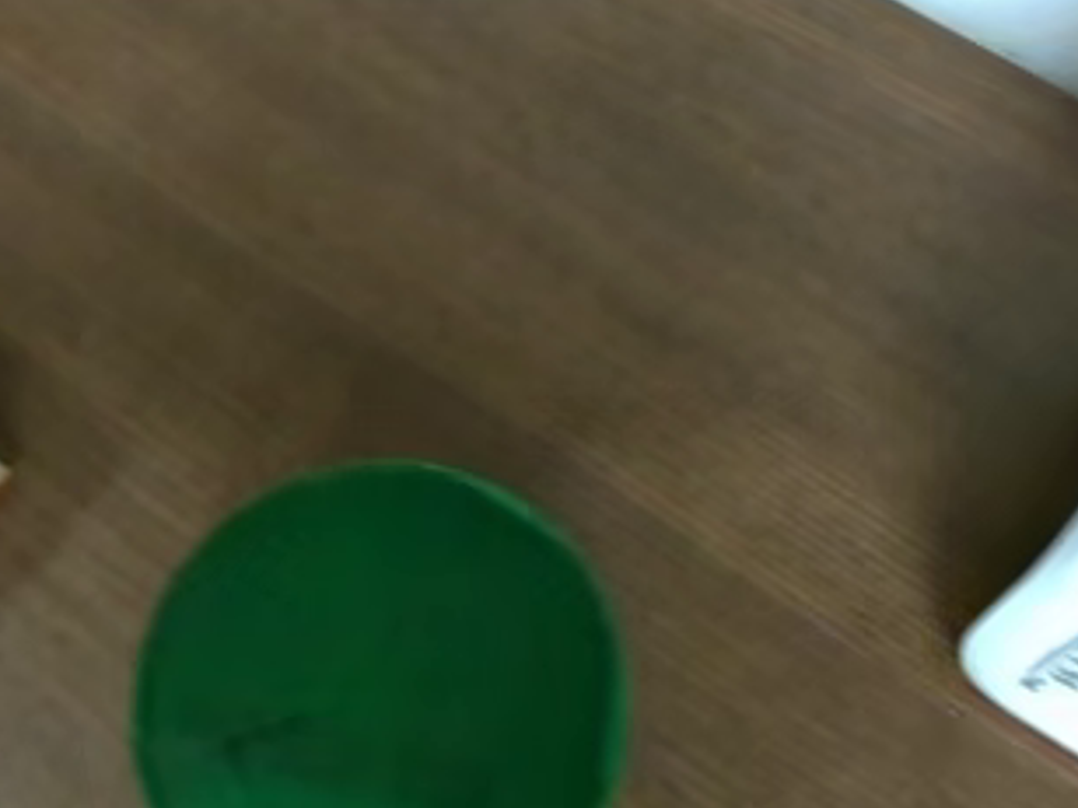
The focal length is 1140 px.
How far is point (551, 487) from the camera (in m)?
0.245
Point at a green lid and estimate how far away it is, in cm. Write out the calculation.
Position in the image: (376, 715)
Edge pixels: (138, 706), (624, 706)
Span in pixels = 624 - 138 = 486 px
Actual span ~ 6.4 cm
Distance = focal length * actual span / span in pixels = 1140 * 6.4 / 486 = 15.0 cm
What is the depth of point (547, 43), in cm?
27.9
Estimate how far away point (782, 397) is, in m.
0.250
